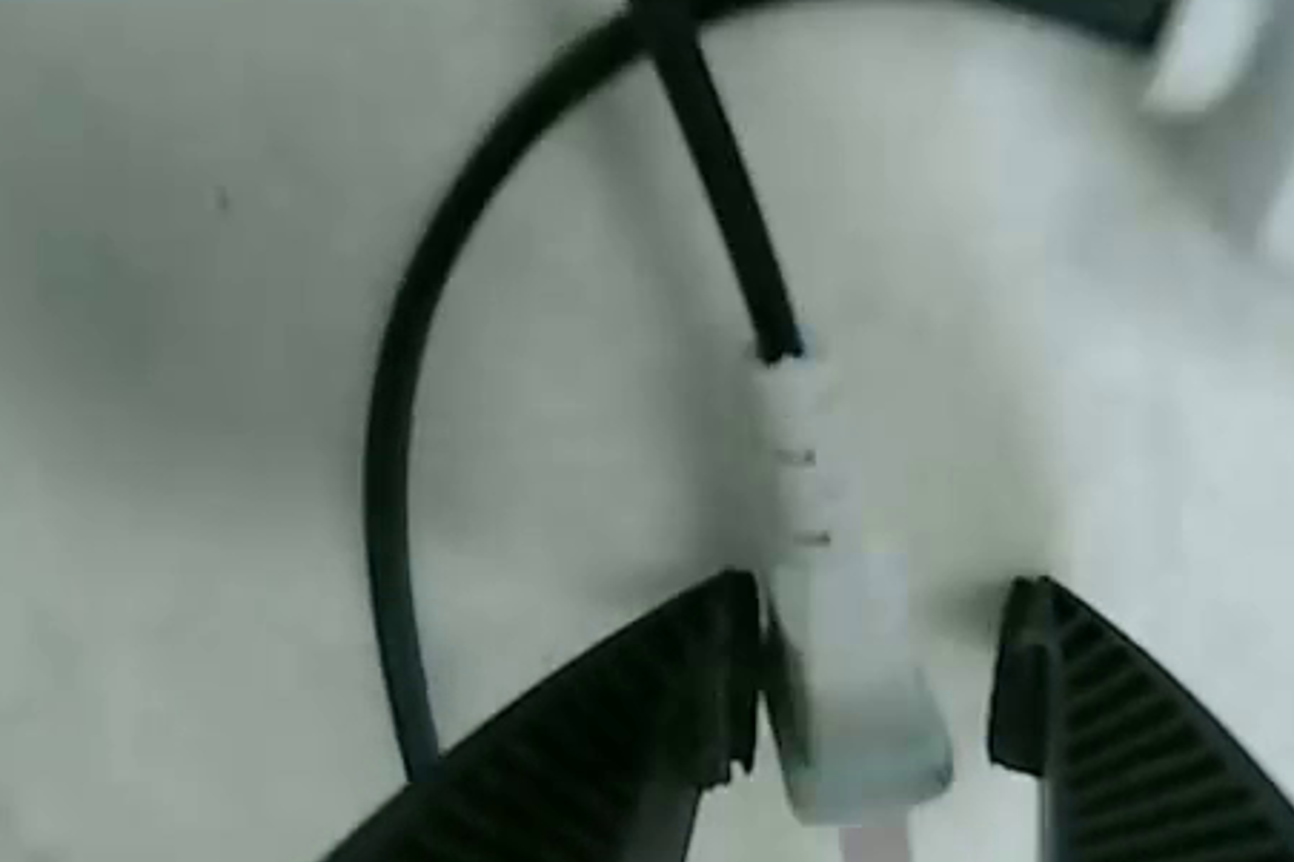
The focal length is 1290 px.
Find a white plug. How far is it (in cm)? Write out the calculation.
Position in the image: (857, 720)
Endpoints: (773, 638), (907, 608)
Size in pixels = sqrt((907 - 773)**2 + (638 - 608)**2) = 137 px
Physical size ~ 1.3 cm
Distance from the camera = focal length * physical size / size in pixels = 1290 * 1.3 / 137 = 12.2 cm
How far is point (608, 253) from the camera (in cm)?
10.7
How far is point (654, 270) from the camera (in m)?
0.11
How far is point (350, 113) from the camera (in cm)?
10.2
